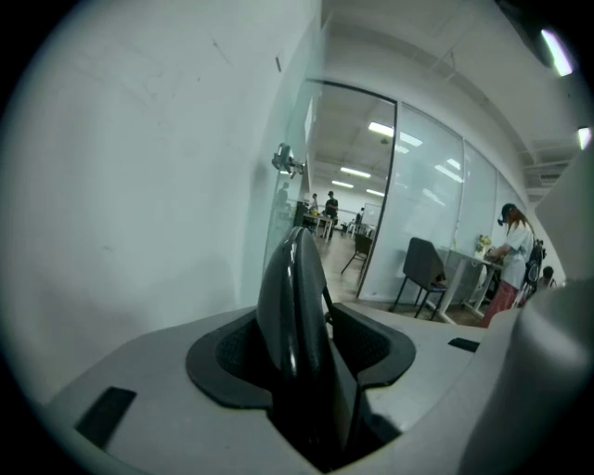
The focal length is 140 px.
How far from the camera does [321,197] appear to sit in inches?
184.48

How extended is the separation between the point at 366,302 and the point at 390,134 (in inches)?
122.68

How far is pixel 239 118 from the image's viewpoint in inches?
12.66

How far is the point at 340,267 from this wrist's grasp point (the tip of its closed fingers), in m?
2.380

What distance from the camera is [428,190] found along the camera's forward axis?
1.219 m

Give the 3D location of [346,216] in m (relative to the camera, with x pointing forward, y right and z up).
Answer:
(4.695, 1.574, 0.669)

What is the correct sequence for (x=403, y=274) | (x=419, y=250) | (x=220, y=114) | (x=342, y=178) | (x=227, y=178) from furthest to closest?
(x=342, y=178), (x=403, y=274), (x=419, y=250), (x=227, y=178), (x=220, y=114)

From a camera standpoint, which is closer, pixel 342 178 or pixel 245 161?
pixel 245 161

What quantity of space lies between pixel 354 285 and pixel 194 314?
1.831 meters

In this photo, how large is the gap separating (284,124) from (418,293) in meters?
2.186

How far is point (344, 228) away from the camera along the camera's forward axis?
4717 millimetres

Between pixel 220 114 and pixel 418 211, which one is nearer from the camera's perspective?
pixel 220 114

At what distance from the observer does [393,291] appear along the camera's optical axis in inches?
55.70

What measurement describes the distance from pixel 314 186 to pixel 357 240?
3.291 m

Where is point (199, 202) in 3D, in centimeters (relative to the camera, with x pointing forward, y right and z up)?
(28.4, -24.1, 7.9)

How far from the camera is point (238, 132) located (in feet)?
1.135

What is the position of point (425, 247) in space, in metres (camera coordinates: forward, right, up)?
(1.012, 1.112, -0.102)

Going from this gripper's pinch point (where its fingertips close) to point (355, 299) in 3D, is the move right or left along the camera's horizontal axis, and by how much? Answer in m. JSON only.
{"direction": "right", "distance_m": 0.588}

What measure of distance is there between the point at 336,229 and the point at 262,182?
4397mm

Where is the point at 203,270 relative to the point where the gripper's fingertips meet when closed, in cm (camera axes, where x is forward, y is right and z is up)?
(23.3, -28.1, -4.4)

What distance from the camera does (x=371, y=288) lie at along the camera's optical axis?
142.5 cm

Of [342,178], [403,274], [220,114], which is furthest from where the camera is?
[342,178]

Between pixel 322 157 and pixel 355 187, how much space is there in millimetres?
1571

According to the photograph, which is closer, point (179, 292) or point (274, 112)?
point (179, 292)

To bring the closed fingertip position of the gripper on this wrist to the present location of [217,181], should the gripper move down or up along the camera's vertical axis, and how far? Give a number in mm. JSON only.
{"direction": "up", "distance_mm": 199}

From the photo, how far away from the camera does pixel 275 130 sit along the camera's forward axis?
59.0 centimetres

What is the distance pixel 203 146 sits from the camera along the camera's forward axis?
0.243 m
